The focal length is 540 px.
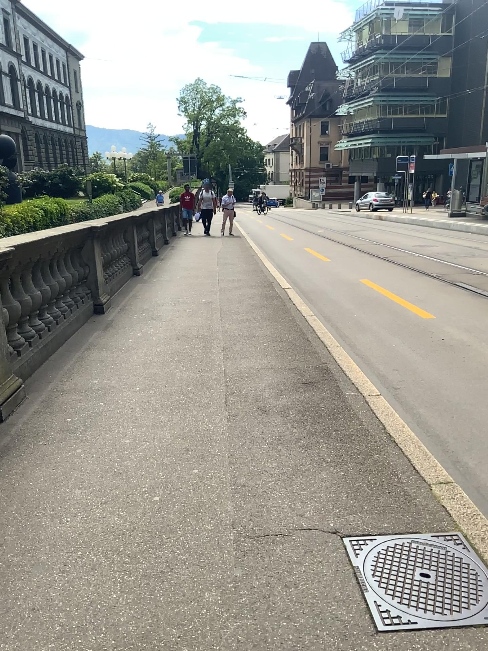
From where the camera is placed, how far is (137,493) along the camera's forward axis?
2.63 m

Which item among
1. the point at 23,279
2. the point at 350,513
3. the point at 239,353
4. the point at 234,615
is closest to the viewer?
the point at 234,615

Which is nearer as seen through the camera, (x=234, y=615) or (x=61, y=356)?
(x=234, y=615)

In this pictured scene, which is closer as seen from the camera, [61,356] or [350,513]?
[350,513]

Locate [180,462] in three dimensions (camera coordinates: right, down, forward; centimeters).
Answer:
(-34, 78, 293)

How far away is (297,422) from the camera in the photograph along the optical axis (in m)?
3.48

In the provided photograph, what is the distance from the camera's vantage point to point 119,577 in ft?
6.74

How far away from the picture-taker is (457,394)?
421 centimetres

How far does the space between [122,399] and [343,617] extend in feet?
7.57

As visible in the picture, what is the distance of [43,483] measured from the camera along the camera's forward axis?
271cm

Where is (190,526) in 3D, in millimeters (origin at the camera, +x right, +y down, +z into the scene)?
(-230, 913, 2375)

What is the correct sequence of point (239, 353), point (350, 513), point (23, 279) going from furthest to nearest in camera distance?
1. point (239, 353)
2. point (23, 279)
3. point (350, 513)

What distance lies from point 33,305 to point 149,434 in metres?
1.77

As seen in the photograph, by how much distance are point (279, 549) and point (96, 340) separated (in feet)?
10.4

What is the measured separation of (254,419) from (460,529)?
4.78 ft

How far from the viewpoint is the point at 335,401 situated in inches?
150

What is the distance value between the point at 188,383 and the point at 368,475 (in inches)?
66.7

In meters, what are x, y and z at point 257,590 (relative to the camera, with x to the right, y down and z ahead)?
(0.05, 1.01, 2.00)

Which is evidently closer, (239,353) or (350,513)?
(350,513)

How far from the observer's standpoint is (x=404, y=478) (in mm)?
2816

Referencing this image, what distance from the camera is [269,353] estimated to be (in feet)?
15.9

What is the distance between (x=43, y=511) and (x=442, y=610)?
1721mm

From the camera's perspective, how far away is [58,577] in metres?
2.05
